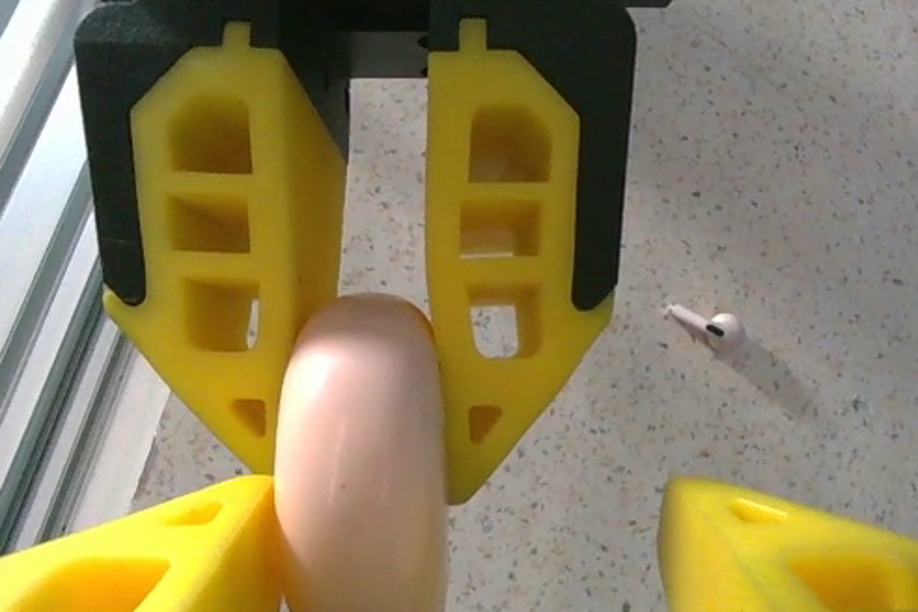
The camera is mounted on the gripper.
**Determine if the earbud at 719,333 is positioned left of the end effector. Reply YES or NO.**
NO.

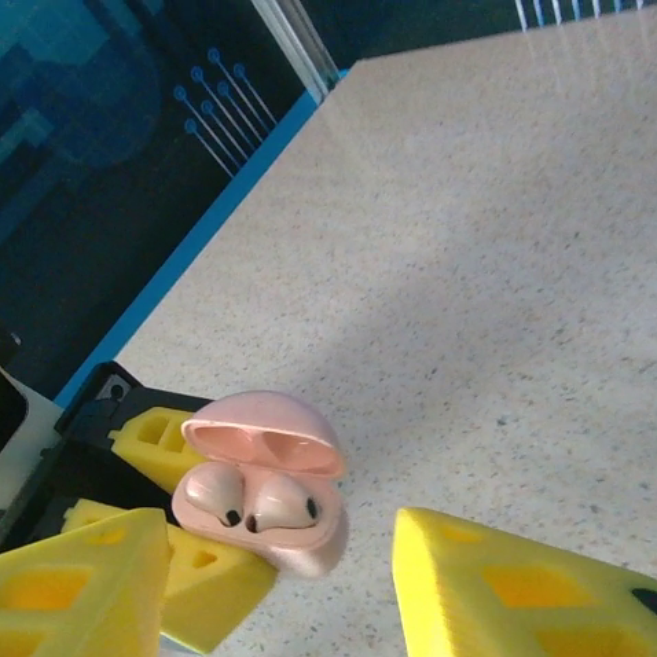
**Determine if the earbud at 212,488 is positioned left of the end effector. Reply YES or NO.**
YES.

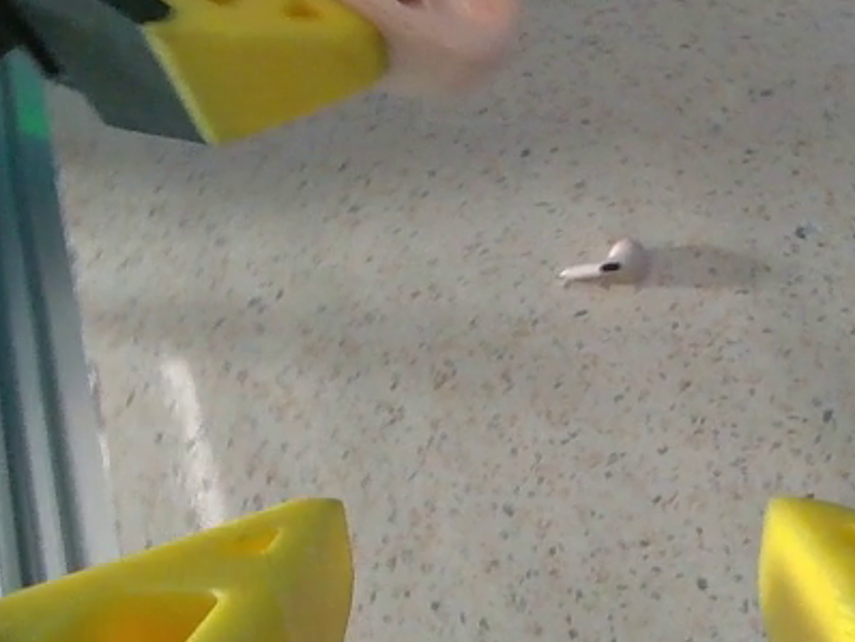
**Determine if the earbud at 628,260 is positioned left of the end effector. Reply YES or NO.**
NO.

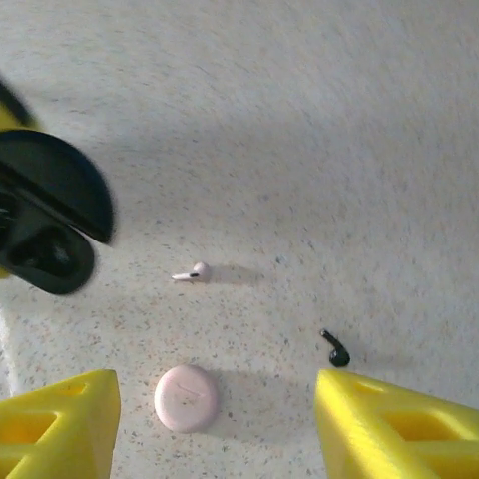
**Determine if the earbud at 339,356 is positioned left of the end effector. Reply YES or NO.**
NO.

